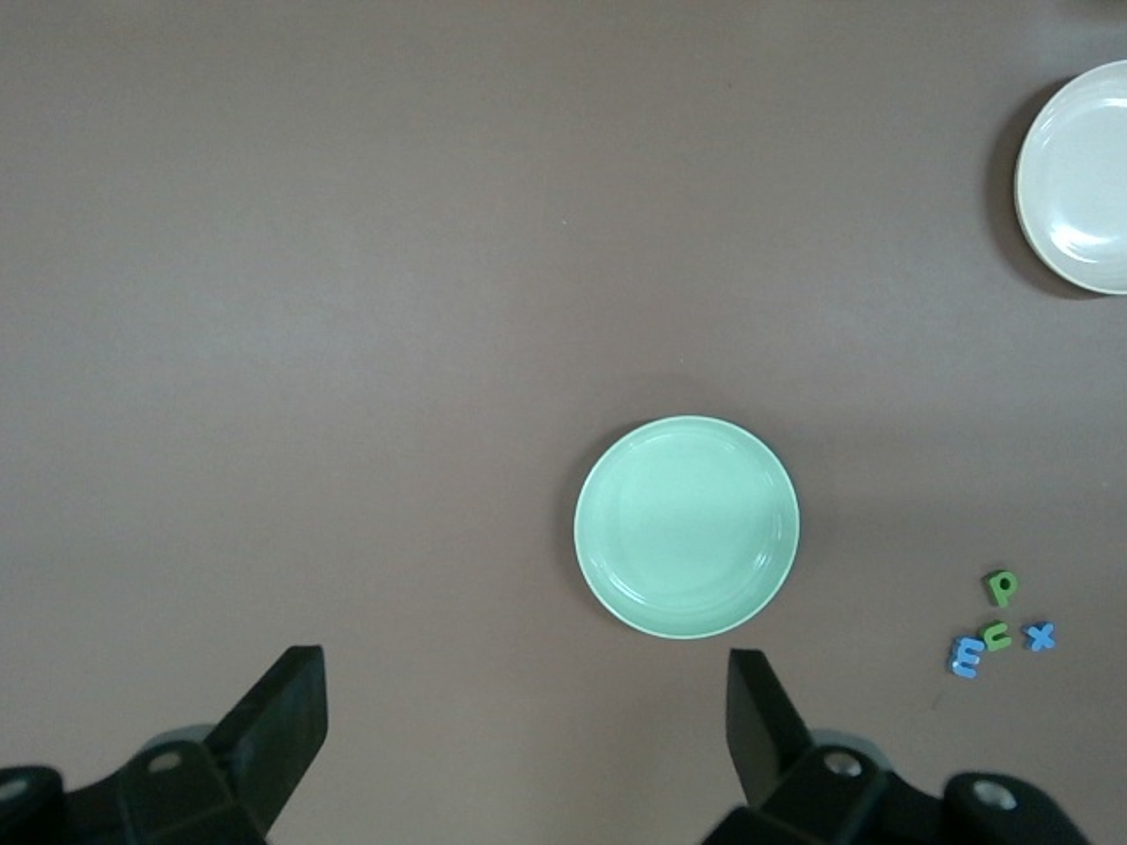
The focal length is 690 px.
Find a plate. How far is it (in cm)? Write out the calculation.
Pixel: (687, 511)
Endpoints: (608, 606), (766, 448)
Apparent size = √((766 − 608)² + (606 − 448)²) = 223 px
Real size ≈ 19.8 cm
Distance from the camera = focal length × real size ÷ apparent size = 690 × 19.8 ÷ 223 = 61.3 cm
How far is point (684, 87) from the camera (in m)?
0.595
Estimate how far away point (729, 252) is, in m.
0.608
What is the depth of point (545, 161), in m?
0.595
